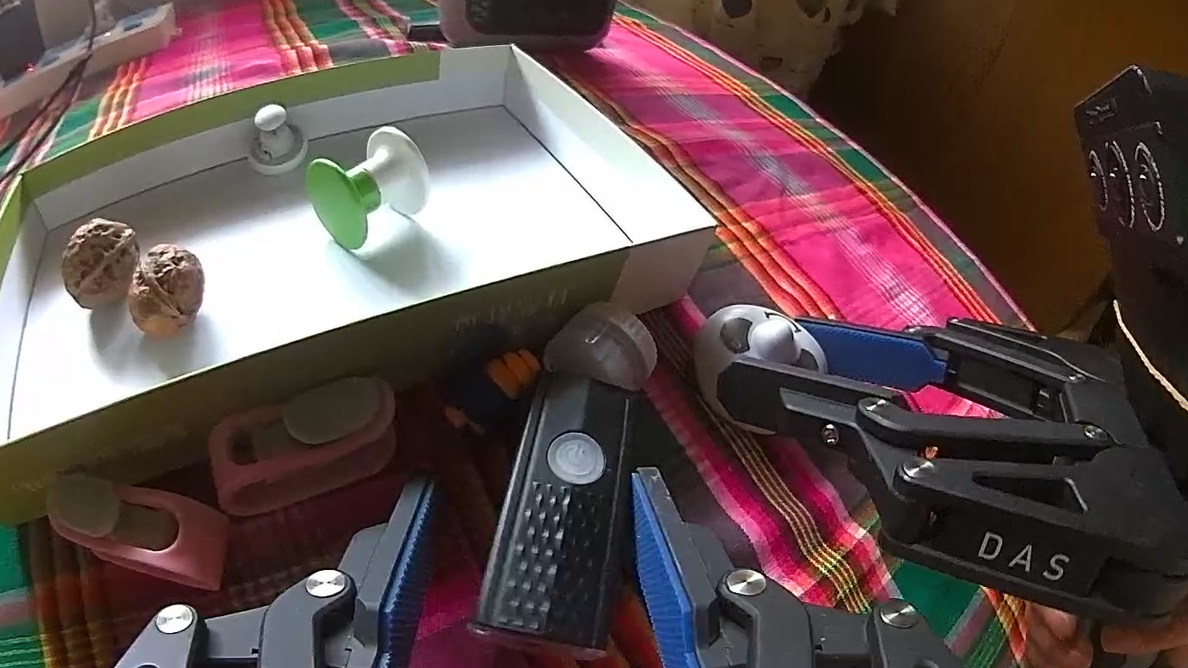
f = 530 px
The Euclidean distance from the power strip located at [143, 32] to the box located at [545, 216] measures 14.7 inches.
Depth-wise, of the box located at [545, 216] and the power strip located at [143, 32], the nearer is the box.
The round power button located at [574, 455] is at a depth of 4.6 inches.
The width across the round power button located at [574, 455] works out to 0.5 inches.
